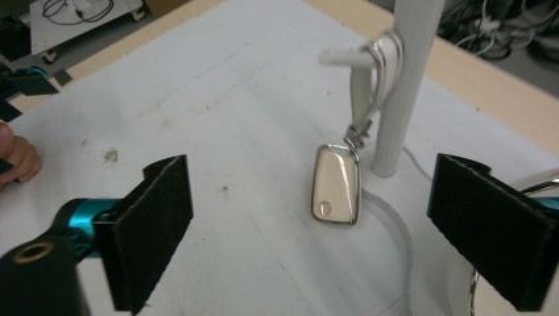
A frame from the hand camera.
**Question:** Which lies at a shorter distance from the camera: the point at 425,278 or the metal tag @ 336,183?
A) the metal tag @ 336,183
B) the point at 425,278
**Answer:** B

